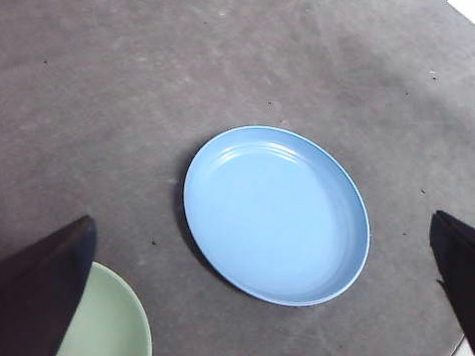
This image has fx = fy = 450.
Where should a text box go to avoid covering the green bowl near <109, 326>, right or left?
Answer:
right
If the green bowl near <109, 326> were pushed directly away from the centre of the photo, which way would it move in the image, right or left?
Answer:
left
